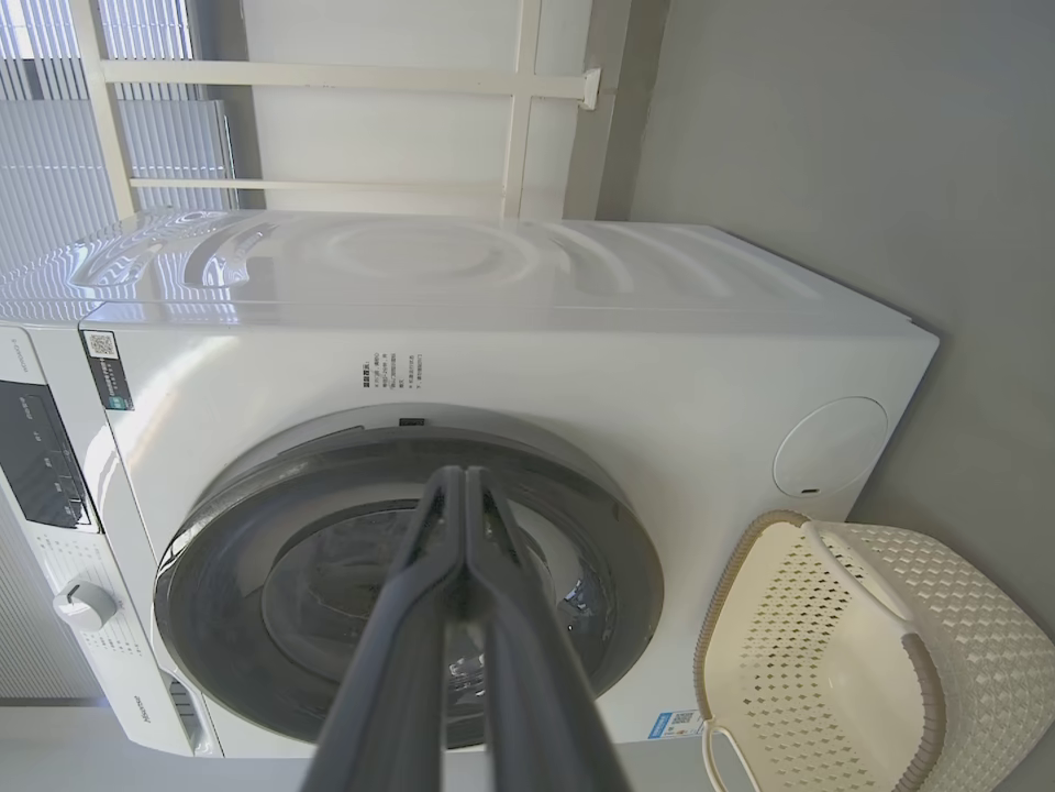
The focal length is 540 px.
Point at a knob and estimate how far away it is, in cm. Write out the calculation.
Position in the image: (84, 606)
Edges: (64, 588), (103, 623)
Apparent size = √((103 - 64)² + (623 - 588)²) = 52 px
Actual size ≈ 4.9 cm
Depth = focal length × actual size / apparent size = 540 × 4.9 / 52 = 50.9 cm
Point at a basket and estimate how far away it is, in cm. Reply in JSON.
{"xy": [880, 672], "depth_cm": 50.0}
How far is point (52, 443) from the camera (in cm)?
42.2
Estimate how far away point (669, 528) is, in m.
0.493
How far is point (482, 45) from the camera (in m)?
1.004
